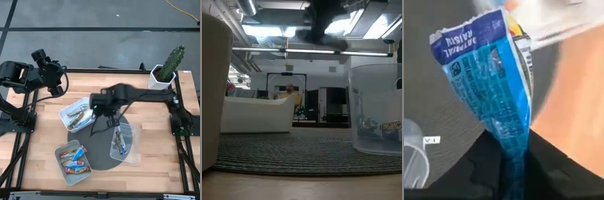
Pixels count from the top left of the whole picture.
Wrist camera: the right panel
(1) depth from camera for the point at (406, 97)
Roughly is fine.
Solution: 0.27 meters, roughly.
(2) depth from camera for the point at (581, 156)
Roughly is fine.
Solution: 0.35 meters, roughly.
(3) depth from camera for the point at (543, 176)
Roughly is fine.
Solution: 0.06 meters, roughly.
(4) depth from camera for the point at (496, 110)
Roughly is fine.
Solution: 0.08 meters, roughly.
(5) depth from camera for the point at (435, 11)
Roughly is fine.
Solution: 0.25 meters, roughly.
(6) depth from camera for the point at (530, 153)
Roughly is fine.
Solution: 0.07 meters, roughly.
